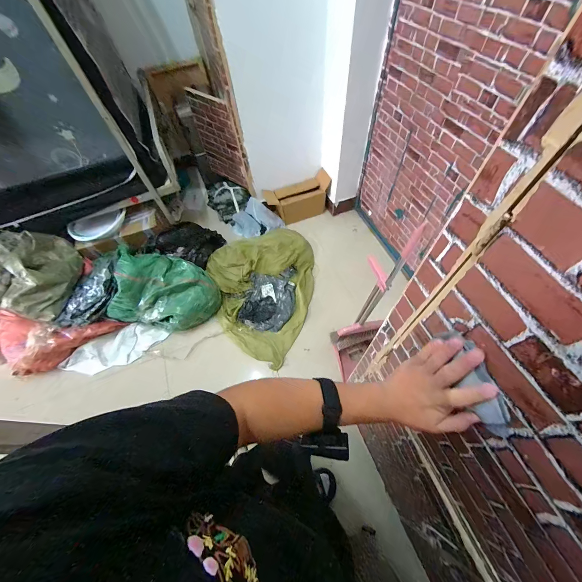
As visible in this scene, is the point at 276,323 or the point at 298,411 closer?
the point at 298,411

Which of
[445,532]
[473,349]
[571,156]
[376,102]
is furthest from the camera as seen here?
[376,102]

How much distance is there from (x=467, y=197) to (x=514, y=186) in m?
0.04

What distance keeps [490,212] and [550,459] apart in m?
0.25

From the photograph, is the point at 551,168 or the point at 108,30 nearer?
the point at 551,168

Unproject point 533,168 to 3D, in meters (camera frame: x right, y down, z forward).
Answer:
(0.177, -0.090, 0.187)

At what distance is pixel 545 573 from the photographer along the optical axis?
0.32 m

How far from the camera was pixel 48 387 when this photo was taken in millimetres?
1496

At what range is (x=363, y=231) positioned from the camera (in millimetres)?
1892

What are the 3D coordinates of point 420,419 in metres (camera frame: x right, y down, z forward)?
(0.176, 0.175, 0.348)

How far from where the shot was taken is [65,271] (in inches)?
54.39

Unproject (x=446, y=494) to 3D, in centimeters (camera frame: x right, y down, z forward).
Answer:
(30.5, 39.9, 50.1)

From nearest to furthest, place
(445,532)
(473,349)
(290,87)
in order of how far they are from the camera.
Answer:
(473,349)
(445,532)
(290,87)

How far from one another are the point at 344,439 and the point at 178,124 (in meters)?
2.31

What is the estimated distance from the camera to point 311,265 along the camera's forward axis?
1730 millimetres

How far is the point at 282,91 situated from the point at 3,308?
6.689ft

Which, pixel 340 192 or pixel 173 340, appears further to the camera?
pixel 340 192

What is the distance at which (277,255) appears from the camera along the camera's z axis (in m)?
1.63

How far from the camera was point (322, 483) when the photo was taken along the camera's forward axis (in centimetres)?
108.8

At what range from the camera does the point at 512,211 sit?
209 mm

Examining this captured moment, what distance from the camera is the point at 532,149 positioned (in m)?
0.18

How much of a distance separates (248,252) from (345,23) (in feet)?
4.27

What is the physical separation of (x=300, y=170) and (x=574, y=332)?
1.87 meters
